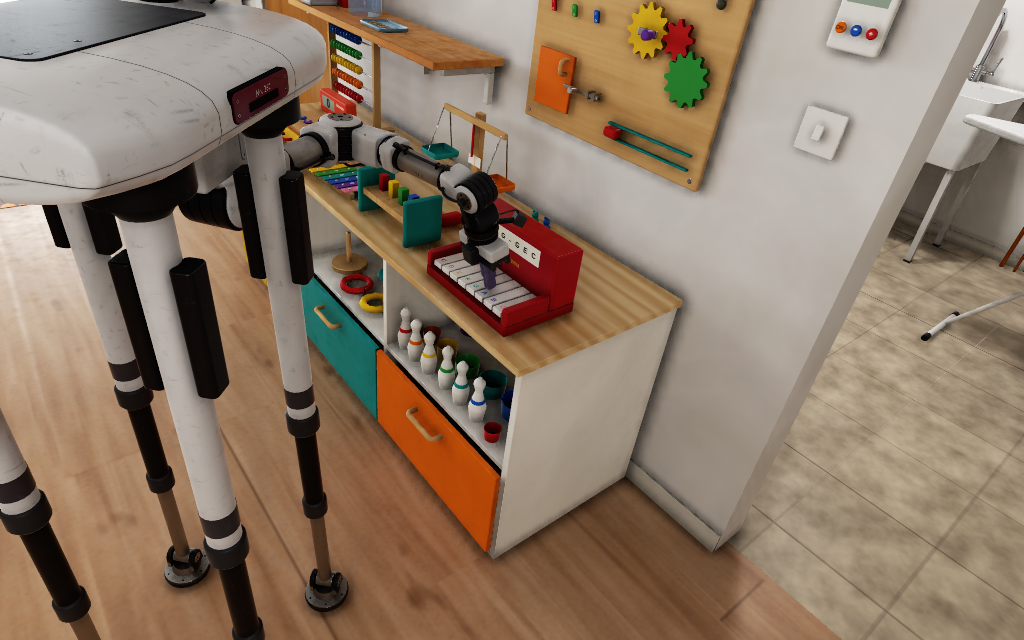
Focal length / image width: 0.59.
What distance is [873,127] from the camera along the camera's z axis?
1.077m

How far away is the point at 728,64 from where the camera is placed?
122.7cm

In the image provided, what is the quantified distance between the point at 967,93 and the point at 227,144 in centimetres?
388.6

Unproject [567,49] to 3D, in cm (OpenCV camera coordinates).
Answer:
(13.9, -67.8, 154.4)

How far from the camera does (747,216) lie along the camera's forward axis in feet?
4.308

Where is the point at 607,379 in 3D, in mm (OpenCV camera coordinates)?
(228, 142, 1473)

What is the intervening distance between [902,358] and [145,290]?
279.3 centimetres

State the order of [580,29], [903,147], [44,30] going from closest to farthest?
1. [44,30]
2. [903,147]
3. [580,29]

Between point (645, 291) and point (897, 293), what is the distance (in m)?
2.209

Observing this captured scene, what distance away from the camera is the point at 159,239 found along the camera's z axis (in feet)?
1.994

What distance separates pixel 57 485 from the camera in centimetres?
161.5

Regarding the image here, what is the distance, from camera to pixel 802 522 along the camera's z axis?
1.789 m

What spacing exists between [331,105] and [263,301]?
0.813m

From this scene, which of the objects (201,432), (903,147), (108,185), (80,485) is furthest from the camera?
(80,485)

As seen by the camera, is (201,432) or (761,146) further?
(761,146)

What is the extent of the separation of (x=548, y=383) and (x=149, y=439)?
2.600 ft

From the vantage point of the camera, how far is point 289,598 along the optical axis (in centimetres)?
143.4

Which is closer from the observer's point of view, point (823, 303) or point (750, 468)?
point (823, 303)

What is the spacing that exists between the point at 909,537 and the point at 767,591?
0.537 m

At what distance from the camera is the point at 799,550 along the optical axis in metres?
1.706

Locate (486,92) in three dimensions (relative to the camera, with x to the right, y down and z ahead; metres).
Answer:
(-0.075, -0.673, 1.823)

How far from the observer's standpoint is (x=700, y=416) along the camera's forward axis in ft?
5.164

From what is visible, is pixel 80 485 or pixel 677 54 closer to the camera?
pixel 677 54
